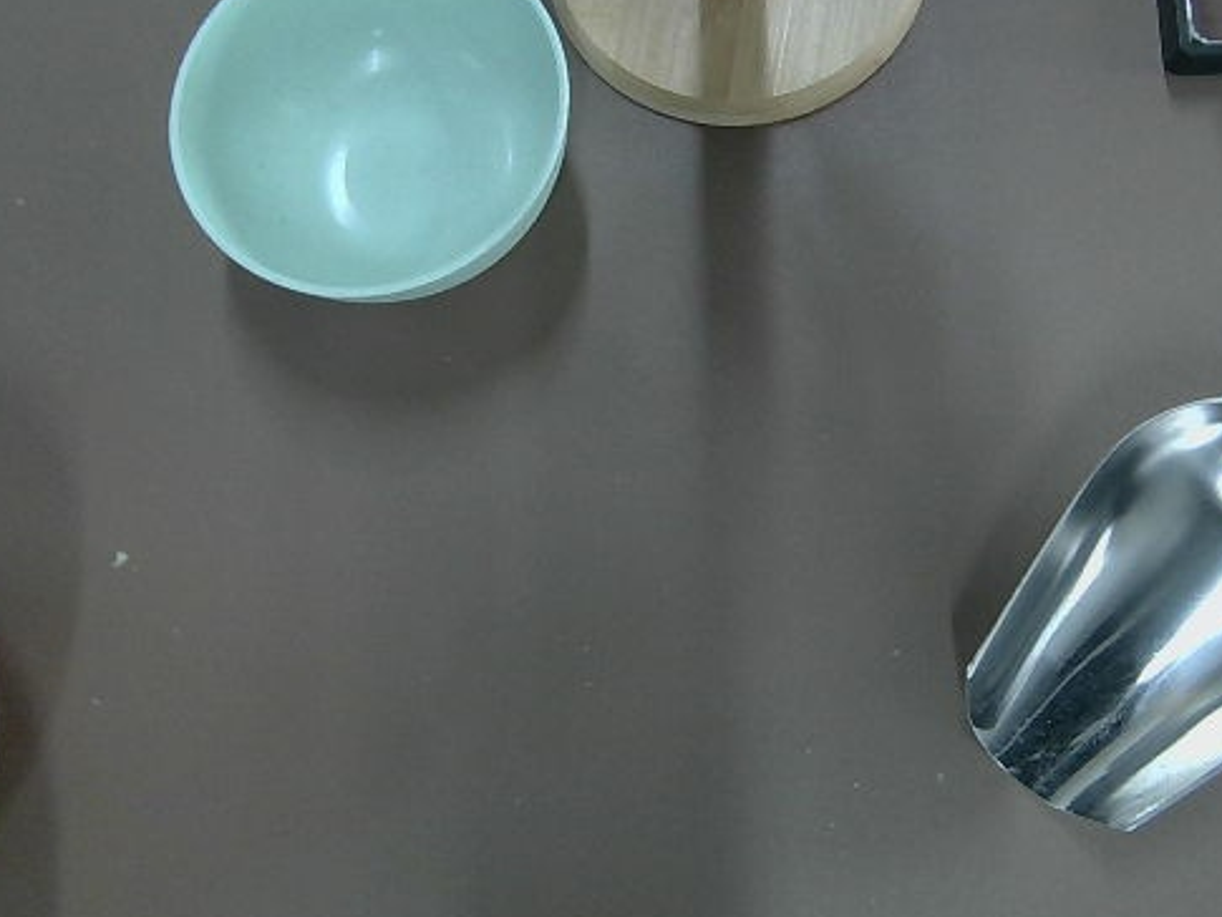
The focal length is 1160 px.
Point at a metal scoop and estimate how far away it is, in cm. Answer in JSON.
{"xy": [1218, 583], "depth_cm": 37.4}
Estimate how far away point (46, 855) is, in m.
0.392
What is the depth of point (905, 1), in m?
0.442
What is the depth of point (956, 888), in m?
0.377
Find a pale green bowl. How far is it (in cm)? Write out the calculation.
Position in the image: (371, 94)
Edges: (172, 114), (565, 114)
Apparent span = 565 - 172 = 393 px
True span ≈ 13.2 cm
Depth = focal length * true span / apparent span = 1160 * 13.2 / 393 = 39.0 cm
